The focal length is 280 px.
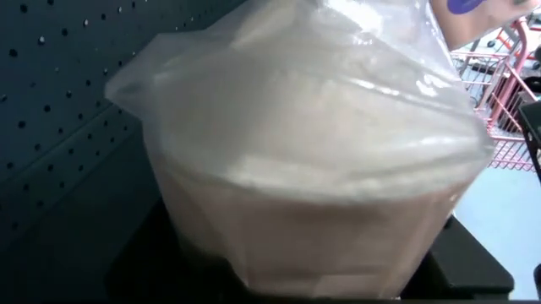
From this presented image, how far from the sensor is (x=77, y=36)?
26.5 centimetres

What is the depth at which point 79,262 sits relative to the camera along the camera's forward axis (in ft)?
0.794

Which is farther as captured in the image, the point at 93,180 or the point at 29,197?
the point at 93,180

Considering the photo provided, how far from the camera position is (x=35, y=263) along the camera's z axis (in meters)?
0.237

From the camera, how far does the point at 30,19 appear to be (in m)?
0.224

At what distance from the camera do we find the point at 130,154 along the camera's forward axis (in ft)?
1.108

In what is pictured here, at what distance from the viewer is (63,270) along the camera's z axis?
236mm

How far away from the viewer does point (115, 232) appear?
26.4cm

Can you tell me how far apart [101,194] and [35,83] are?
12.0cm

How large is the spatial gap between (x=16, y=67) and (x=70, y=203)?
13.3 centimetres

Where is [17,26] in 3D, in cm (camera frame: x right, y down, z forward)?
(-19.9, -10.3, 21.7)

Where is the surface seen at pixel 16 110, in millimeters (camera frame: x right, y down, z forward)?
(-207, -38, 224)

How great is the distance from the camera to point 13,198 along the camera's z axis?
23.4 centimetres

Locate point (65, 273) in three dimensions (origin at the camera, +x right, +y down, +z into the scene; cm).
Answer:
(-17.5, 10.0, 23.4)

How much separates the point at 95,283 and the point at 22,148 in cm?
13.1

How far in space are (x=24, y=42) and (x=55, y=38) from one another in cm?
2.7

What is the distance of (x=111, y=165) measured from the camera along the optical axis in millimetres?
321

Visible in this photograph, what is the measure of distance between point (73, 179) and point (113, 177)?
0.038 m

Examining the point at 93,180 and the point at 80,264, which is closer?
the point at 80,264

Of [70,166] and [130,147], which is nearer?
[70,166]

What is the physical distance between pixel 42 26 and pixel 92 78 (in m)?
0.063
